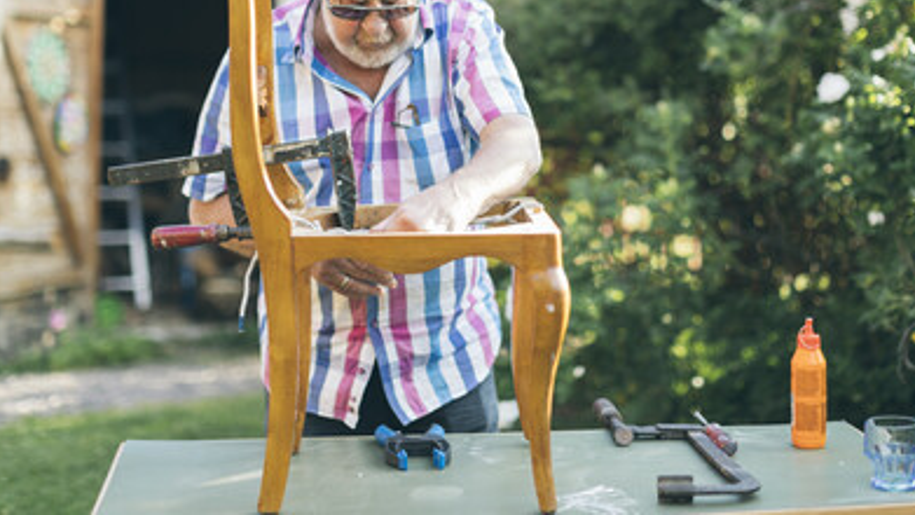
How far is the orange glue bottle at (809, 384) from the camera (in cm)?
257.4
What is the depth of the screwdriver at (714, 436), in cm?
255.2
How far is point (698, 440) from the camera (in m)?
2.506
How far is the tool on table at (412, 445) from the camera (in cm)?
246.5
